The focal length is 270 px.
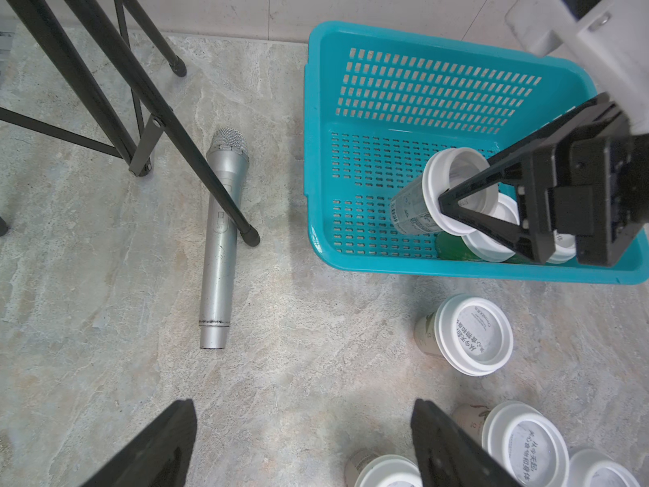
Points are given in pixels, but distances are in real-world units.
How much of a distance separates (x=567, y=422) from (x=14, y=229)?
65.4 centimetres

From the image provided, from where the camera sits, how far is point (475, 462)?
64 mm

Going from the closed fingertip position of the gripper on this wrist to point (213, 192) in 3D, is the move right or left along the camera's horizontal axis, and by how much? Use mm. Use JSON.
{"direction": "left", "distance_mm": 96}

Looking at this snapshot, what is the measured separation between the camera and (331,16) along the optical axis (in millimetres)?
428

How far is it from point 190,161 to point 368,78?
0.804 feet

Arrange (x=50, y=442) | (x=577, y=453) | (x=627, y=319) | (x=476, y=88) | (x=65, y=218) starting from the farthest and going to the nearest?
(x=627, y=319) > (x=476, y=88) > (x=65, y=218) > (x=577, y=453) > (x=50, y=442)

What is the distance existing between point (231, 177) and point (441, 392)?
328mm

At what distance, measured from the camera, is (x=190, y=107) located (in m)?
0.358

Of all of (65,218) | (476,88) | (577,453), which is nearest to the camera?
(577,453)

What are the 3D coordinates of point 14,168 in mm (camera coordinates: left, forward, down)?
(353, 288, -80)

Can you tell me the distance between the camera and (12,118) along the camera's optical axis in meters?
0.202

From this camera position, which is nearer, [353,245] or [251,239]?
[251,239]

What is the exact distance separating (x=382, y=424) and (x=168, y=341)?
0.787 ft

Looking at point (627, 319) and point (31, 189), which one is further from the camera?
point (627, 319)

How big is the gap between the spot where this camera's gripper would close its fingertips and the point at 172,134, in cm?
19.2

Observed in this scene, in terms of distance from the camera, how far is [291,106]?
0.390 m

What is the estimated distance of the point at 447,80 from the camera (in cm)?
35.3

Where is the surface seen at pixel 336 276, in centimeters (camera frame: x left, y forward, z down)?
(-1.3, 32.8, 3.8)

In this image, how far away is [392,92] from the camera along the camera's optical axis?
1.187 feet

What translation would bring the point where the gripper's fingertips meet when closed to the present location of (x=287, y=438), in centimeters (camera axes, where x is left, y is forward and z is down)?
(3.1, 17.2, 13.0)

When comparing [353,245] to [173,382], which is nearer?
[173,382]

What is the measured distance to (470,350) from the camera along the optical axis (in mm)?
262

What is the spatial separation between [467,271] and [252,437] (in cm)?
25.1

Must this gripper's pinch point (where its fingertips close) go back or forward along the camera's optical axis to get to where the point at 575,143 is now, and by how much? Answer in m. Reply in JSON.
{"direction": "forward", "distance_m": 0.065}

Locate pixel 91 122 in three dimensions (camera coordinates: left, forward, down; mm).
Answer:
(291, 324, -141)

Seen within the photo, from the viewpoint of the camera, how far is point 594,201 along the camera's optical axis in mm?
155

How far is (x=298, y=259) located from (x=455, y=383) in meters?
0.224
